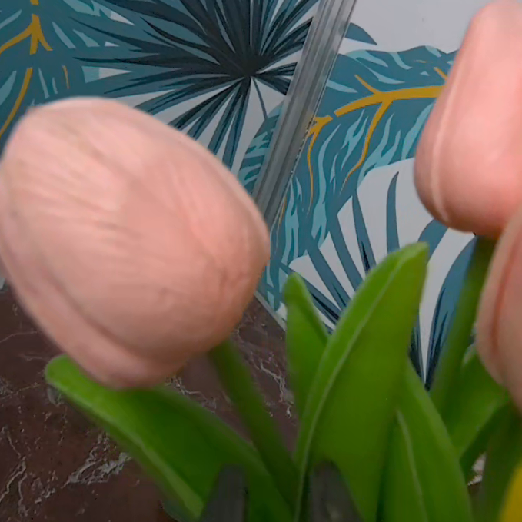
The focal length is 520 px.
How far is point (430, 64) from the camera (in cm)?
58.0
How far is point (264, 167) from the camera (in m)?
0.73
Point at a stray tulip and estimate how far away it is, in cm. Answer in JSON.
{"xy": [70, 228], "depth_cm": 8.3}
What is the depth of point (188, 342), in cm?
8.7
